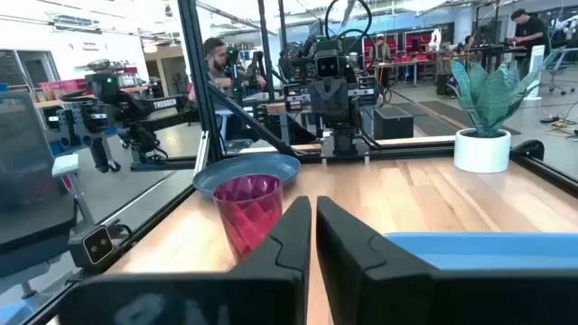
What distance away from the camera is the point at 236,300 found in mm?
35

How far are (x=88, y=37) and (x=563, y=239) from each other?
5.168 m

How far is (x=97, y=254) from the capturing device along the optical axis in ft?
1.381

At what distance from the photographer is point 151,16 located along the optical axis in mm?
4255

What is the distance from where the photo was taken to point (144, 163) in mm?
889

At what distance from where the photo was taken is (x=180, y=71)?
4530mm

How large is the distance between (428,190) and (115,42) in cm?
497.7

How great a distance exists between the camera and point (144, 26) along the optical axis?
425.9 cm

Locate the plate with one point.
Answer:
[244, 170]

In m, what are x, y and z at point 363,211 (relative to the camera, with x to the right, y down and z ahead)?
(0.131, 0.084, 0.497)

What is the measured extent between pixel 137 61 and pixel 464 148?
4918mm

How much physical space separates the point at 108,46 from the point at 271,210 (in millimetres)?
4968

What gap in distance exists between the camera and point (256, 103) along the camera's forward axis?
6.756ft

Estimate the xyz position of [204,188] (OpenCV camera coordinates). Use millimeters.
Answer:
(-186, 59, 669)

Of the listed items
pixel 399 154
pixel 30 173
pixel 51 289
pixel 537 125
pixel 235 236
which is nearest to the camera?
pixel 235 236

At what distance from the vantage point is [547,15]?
3985 mm

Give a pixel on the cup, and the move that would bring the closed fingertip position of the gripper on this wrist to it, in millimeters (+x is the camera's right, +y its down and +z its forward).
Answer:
(248, 208), offset (-52, 32, 217)

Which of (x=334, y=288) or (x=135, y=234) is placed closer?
(x=334, y=288)

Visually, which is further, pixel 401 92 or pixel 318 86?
pixel 401 92
